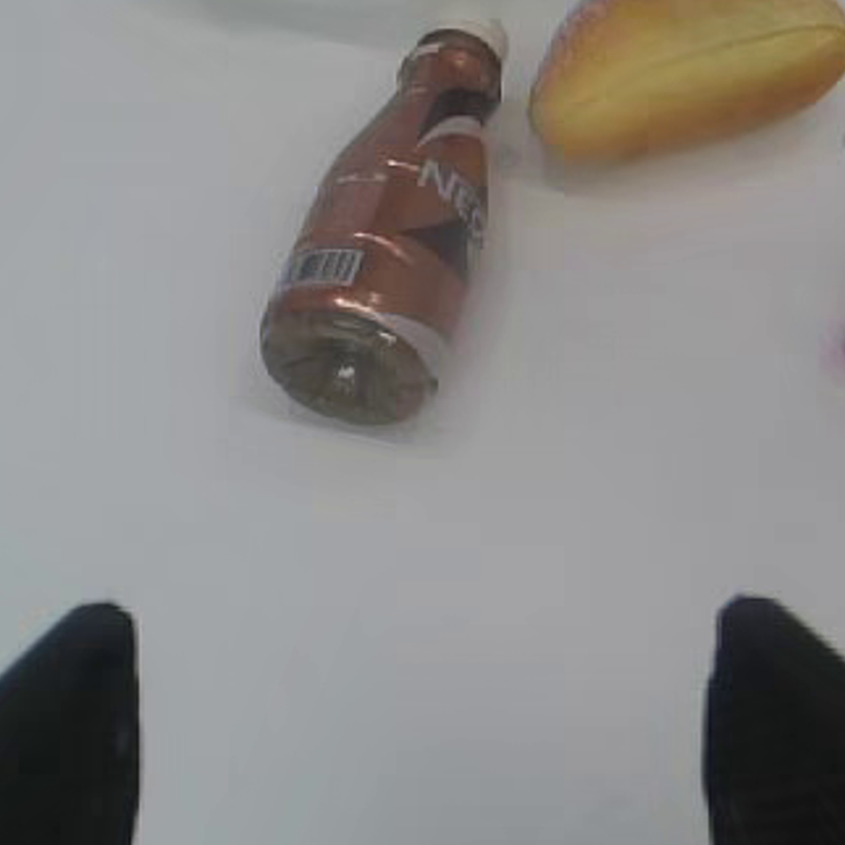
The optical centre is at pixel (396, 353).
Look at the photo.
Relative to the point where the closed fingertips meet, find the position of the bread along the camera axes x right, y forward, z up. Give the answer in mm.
[100, 318, 137]
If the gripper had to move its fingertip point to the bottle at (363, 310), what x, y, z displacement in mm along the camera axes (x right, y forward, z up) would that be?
[-13, 251, 44]
